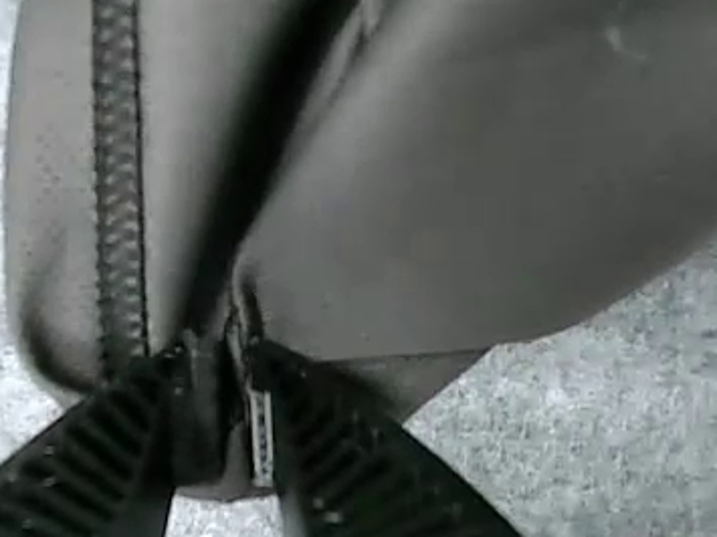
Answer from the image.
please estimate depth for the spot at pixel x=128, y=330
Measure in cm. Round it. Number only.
13
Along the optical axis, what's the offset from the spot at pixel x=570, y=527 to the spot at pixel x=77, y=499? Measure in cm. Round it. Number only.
-7
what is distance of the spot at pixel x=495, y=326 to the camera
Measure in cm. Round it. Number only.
14
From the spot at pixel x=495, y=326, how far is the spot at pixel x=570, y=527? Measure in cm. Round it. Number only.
5
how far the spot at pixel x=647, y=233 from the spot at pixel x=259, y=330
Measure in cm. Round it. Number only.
6
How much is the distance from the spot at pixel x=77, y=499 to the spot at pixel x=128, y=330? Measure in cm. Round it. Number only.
4
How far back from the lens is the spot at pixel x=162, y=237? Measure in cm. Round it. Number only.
13
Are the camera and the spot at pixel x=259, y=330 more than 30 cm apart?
no
